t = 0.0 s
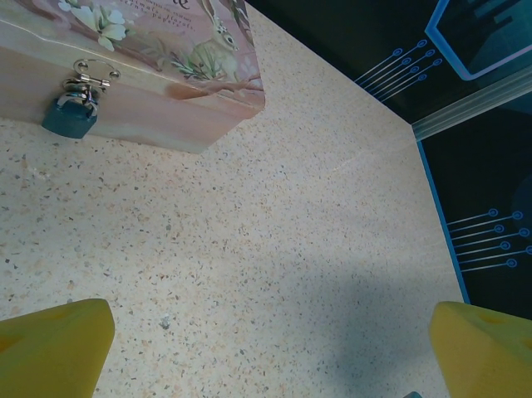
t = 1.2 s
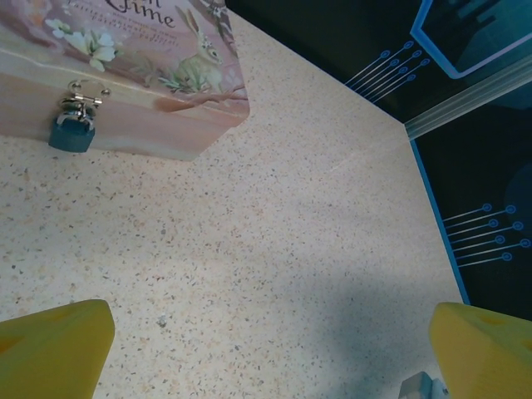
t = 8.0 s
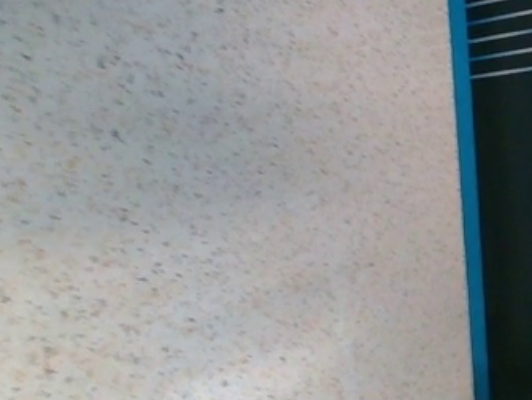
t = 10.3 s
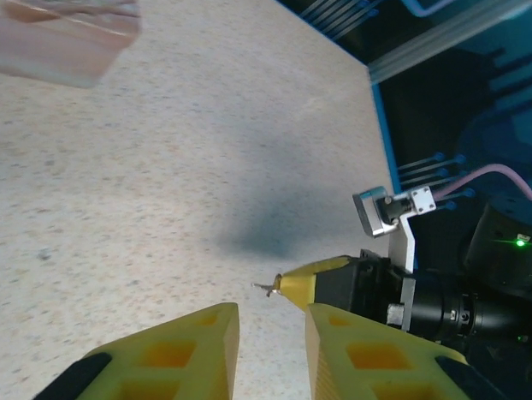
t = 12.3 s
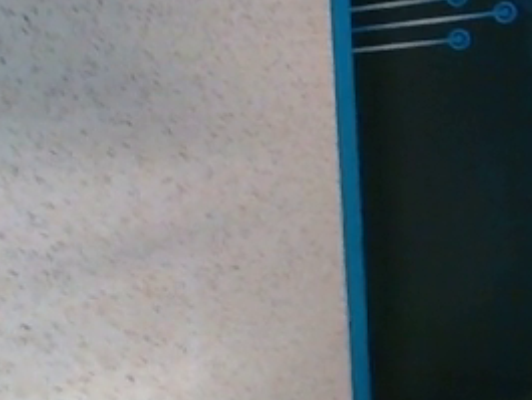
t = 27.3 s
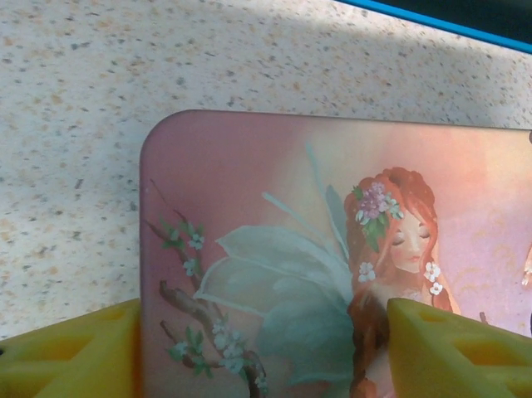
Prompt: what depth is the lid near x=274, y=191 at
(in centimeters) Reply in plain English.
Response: Roughly 8.4 centimetres from the viewpoint.

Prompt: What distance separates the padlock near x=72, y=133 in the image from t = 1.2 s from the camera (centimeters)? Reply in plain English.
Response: The camera is 21.4 centimetres from the padlock near x=72, y=133 in the image from t = 1.2 s.

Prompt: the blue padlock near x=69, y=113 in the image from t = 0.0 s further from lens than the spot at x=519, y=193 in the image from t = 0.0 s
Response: No.

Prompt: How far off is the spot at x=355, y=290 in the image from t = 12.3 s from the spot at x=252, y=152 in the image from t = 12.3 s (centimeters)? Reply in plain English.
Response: It's about 22.9 centimetres.

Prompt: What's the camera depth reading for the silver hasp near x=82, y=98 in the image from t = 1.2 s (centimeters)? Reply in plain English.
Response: 19.5 centimetres or so.

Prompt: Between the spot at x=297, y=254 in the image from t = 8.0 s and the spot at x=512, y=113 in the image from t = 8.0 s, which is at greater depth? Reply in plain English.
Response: That's the spot at x=512, y=113 in the image from t = 8.0 s.

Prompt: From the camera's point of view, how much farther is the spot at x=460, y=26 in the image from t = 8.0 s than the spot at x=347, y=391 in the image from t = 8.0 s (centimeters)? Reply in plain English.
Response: I'd say 20.2 centimetres.

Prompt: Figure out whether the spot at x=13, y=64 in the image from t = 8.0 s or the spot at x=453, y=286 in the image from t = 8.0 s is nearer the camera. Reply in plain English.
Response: The spot at x=13, y=64 in the image from t = 8.0 s is nearer.

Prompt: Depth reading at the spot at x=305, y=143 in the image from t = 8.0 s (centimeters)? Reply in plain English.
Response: 40.4 centimetres.

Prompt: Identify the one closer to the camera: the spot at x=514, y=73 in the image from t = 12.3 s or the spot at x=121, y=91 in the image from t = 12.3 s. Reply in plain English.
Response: The closer one is the spot at x=121, y=91 in the image from t = 12.3 s.

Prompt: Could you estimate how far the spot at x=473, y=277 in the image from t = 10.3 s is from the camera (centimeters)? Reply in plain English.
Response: That's 26.3 centimetres.

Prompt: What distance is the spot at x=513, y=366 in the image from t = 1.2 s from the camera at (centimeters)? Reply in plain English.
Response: Estimated at 6.3 centimetres.

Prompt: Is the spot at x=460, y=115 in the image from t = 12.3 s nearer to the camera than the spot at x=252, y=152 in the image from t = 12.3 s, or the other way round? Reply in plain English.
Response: The closer one is the spot at x=252, y=152 in the image from t = 12.3 s.

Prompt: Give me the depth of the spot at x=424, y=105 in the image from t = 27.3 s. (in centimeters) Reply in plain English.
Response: 21.1 centimetres.

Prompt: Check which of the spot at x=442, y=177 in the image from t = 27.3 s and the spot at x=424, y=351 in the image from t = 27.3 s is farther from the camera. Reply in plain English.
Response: Looks like the spot at x=442, y=177 in the image from t = 27.3 s.

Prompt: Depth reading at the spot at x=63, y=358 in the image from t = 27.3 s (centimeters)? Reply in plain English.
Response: Estimated at 7.1 centimetres.

